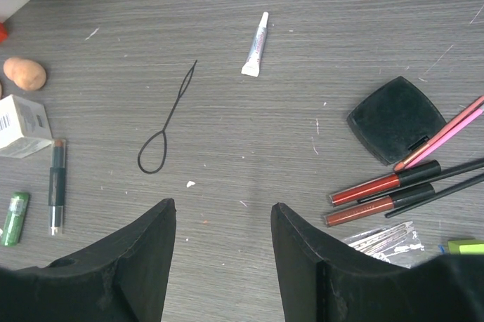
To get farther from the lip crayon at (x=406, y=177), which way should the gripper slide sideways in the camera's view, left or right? Left.
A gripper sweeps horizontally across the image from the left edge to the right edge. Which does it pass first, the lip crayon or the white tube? The white tube.
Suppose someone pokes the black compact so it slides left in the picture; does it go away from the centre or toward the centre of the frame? Toward the centre.
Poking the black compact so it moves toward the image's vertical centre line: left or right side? Right.
